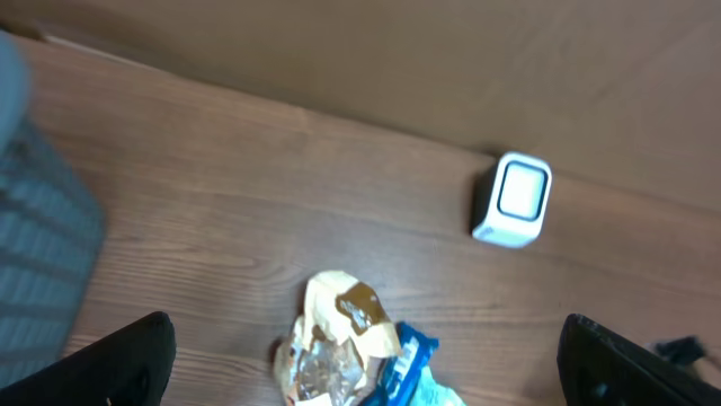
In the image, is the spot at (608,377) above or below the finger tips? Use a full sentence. The spot at (608,377) appears below the finger tips in the image.
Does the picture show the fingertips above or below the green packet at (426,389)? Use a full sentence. The fingertips appear above the green packet at (426,389) in the picture.
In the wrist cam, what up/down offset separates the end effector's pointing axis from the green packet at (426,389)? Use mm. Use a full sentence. In the tool frame, the up-or-down offset from the tool line to the green packet at (426,389) is 343mm down.
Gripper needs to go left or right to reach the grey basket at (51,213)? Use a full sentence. With the gripper as reference, the grey basket at (51,213) sits to the left.
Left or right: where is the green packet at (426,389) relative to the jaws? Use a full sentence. Compared with the jaws, the green packet at (426,389) is off to the right.
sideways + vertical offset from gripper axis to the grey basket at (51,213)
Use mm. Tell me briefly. Move 270mm left and 73mm down.
